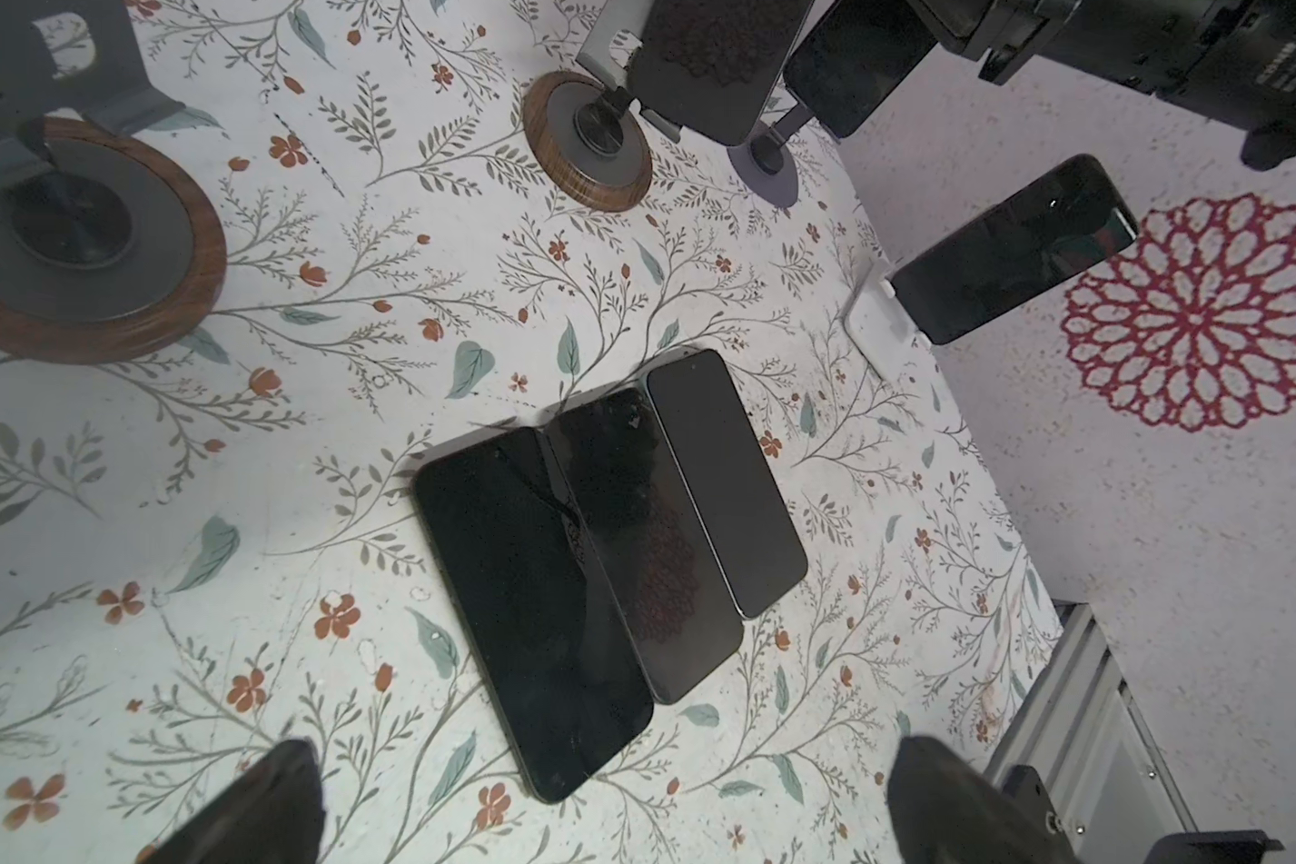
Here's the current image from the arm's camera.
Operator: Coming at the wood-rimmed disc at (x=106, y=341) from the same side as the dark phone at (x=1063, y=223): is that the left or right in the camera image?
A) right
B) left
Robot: A)
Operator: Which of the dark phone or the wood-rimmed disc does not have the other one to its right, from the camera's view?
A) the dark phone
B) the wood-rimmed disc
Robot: A)
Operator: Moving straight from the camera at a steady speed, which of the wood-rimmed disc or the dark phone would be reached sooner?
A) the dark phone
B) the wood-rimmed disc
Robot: B)
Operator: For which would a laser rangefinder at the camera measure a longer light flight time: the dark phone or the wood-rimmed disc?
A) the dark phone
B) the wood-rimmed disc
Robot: A)
